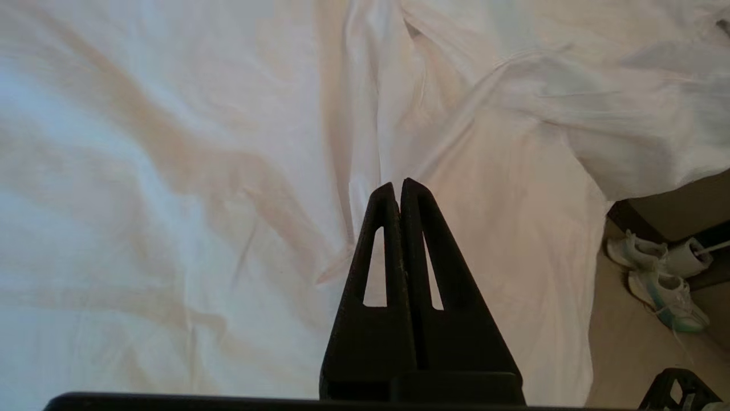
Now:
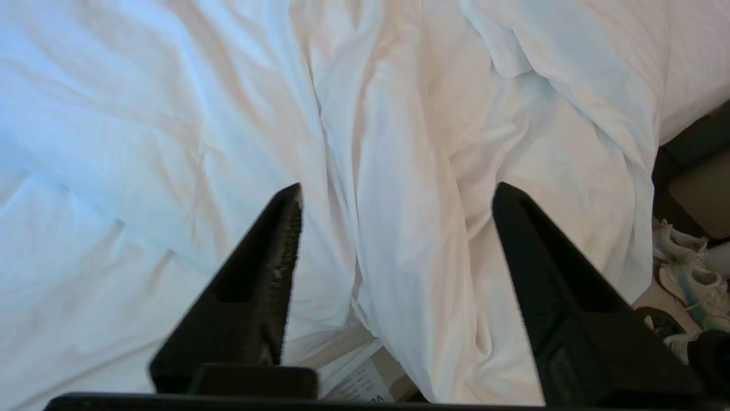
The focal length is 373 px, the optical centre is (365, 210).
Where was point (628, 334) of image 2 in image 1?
on the gripper
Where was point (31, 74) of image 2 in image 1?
out of view
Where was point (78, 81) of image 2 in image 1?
out of view
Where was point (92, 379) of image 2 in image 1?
out of view
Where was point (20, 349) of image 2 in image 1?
out of view
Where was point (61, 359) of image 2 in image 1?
out of view
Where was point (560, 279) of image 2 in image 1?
on the gripper
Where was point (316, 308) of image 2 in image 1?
out of view
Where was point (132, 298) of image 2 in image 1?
out of view
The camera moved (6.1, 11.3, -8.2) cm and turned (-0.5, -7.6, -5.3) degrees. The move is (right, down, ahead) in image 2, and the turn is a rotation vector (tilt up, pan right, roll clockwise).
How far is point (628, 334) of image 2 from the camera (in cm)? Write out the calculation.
Same point in image 1: it moves with the camera, so can't triangulate
Depth ~ 7.2 cm
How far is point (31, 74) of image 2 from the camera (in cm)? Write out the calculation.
Same point in image 1: out of view, so can't triangulate
Depth ~ 30.7 cm
